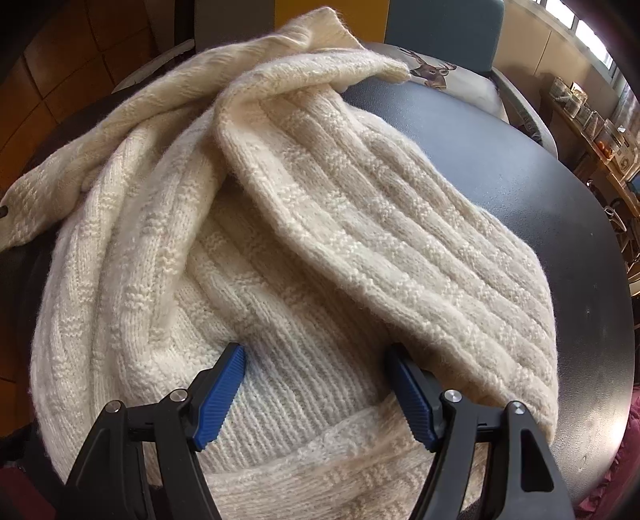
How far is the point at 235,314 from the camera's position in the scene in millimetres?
108

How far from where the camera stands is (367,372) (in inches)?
3.92

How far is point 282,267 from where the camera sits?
0.367 feet

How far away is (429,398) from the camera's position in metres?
0.066

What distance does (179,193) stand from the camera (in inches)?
3.81

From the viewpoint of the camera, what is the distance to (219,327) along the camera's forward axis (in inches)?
4.27

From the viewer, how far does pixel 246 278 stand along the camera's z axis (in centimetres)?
11.1

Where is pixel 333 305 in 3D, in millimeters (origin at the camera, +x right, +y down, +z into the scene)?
(8, 12, 108)

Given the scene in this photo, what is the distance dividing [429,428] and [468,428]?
0.013 metres

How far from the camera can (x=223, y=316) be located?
0.358 ft

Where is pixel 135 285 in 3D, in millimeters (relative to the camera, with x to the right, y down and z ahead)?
(-81, 3, 91)

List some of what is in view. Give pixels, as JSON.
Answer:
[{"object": "black padded table", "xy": [520, 168]}, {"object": "cream cable-knit sweater", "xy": [320, 200]}]
